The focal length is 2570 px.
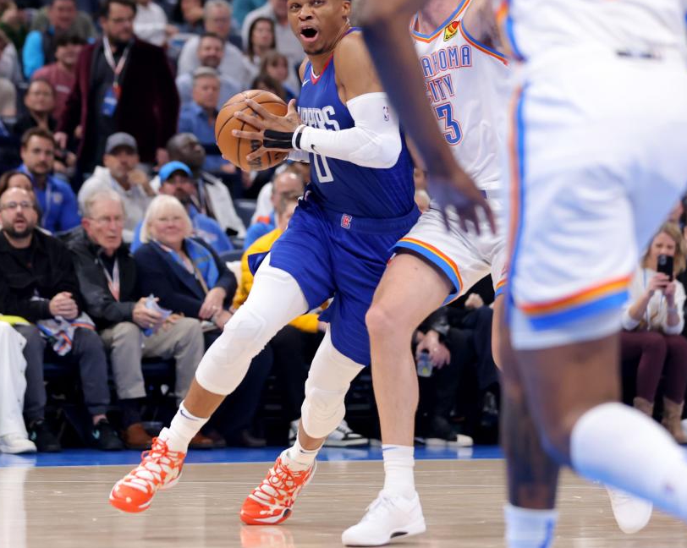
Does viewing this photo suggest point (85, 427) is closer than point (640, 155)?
No

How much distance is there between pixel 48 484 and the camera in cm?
1189

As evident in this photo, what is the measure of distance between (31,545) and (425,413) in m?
9.55

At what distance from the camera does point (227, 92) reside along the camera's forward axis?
2271cm

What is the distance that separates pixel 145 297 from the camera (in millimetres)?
16784

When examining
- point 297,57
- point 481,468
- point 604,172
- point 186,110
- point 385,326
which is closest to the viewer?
point 604,172

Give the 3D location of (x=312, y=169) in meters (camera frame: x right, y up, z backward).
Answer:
(-0.11, 0.39, -9.51)

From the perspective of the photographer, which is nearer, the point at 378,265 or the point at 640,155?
the point at 640,155

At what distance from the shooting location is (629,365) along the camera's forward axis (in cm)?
1775

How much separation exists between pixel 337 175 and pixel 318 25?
1.80ft

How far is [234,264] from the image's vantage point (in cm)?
1790

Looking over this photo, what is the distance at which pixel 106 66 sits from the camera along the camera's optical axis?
20.5 metres

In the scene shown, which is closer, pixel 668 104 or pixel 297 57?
pixel 668 104

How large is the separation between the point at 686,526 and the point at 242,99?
2.35 meters

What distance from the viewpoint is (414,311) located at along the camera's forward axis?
8412mm

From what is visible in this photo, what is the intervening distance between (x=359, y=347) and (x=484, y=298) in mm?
8760

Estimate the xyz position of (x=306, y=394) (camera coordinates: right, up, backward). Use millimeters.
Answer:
(-135, -441, -9420)

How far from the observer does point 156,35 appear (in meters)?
24.6

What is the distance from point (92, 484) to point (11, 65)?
35.4ft

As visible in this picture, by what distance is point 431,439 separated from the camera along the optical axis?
56.2 feet

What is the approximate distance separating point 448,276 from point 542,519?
348 centimetres

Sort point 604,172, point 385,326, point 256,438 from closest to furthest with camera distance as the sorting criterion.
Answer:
point 604,172
point 385,326
point 256,438

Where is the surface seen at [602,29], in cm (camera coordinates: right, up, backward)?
(45, 43, -447)
